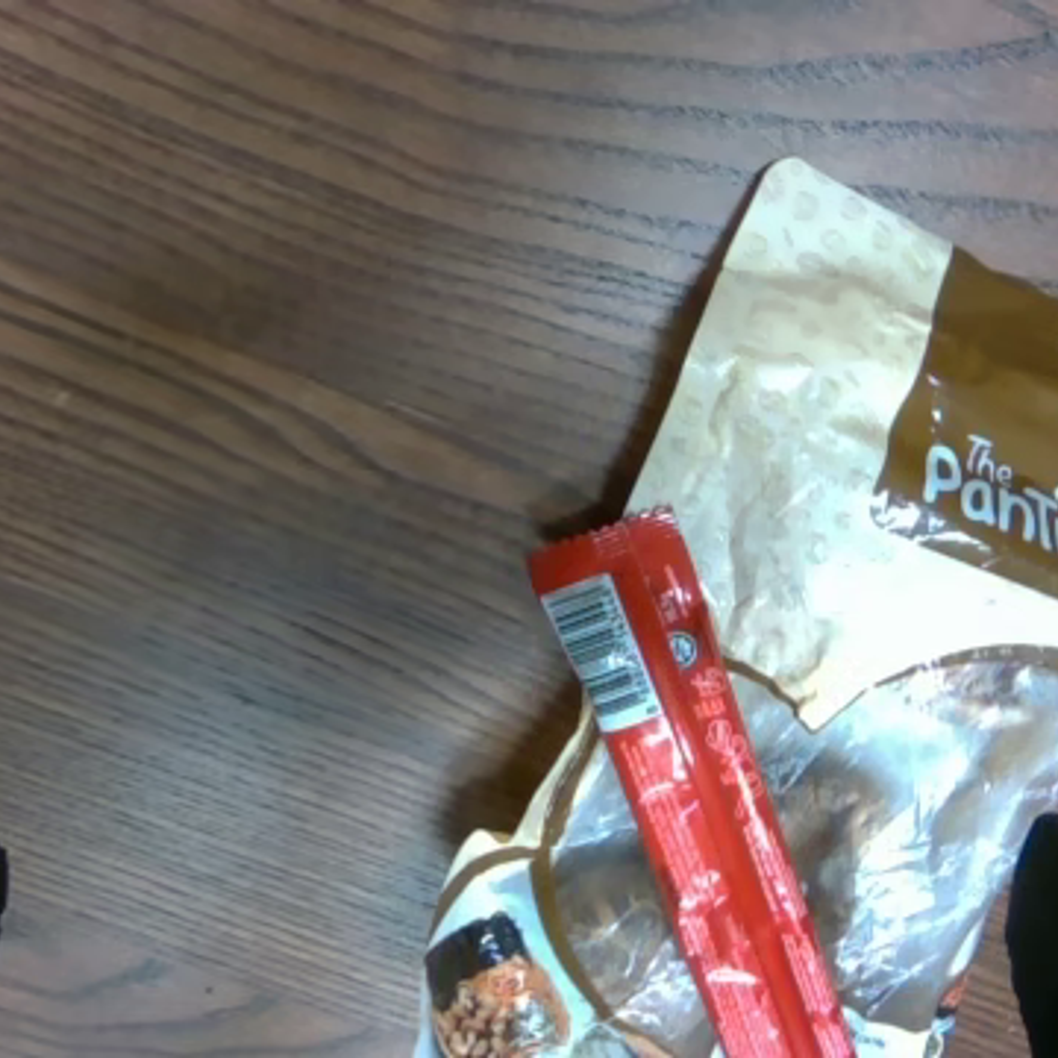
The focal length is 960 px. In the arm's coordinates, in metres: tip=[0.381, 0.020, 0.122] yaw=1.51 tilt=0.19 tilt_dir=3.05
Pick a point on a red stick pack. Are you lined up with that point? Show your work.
Red stick pack: at (618, 586)
Going straight down, the gripper lands at: (482, 534)
Gap right in the picture ≈ 0.028 m
Gap up in the picture ≈ -0.006 m
Picture right, in the arm's axes = (cos(yaw), sin(yaw)) = (cos(1.51), sin(1.51)) = (0.061, 0.998)
Picture up, in the arm's axes = (-sin(yaw), cos(yaw)) = (-0.998, 0.061)
Move = gap right · picture right + gap up · picture up = 0.028 · (0.061, 0.998) + (-0.006) · (-0.998, 0.061) = (0.008, 0.028) m
New position = tip + move = (0.381, 0.020) + (0.008, 0.028) = (0.389, 0.048) m
Length of the move = √(0.008² + 0.028²) = 0.029 m
Lined up (within 0.02 m)? 0.029 ≥ 0.02, so no
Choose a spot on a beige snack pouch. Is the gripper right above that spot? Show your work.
Beige snack pouch: at (1009, 512)
Going straight down, the gripper lands at: (482, 534)
Gap right in the picture ≈ 0.106 m
Gap up in the picture ≈ 0.011 m
Picture right, in the arm's axes = (cos(yaw), sin(yaw)) = (cos(1.51), sin(1.51)) = (0.061, 0.998)
Picture up, in the arm's axes = (-sin(yaw), cos(yaw)) = (-0.998, 0.061)
Move = gap right · picture right + gap up · picture up = 0.106 · (0.061, 0.998) + 0.011 · (-0.998, 0.061) = (-0.005, 0.106) m
New position = tip + move = (0.381, 0.020) + (-0.005, 0.106) = (0.376, 0.126) m
Length of the move = √((-0.005)² + 0.106²) = 0.106 m
Lined up (within 0.02 m)? 0.106 ≥ 0.02, so no
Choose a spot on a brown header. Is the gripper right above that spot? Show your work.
Brown header: at (1050, 430)
Going straight down, the gripper lands at: (482, 534)
Gap right in the picture ≈ 0.116 m
Gap up in the picture ≈ 0.027 m
Picture right, in the arm's axes = (cos(yaw), sin(yaw)) = (cos(1.51), sin(1.51)) = (0.061, 0.998)
Picture up, in the arm's axes = (-sin(yaw), cos(yaw)) = (-0.998, 0.061)
Move = gap right · picture right + gap up · picture up = 0.116 · (0.061, 0.998) + 0.027 · (-0.998, 0.061) = (-0.020, 0.117) m
New position = tip + move = (0.381, 0.020) + (-0.020, 0.117) = (0.361, 0.137) m
Length of the move = √((-0.020)² + 0.117²) = 0.119 m
Lined up (within 0.02 m)? 0.119 ≥ 0.02, so no
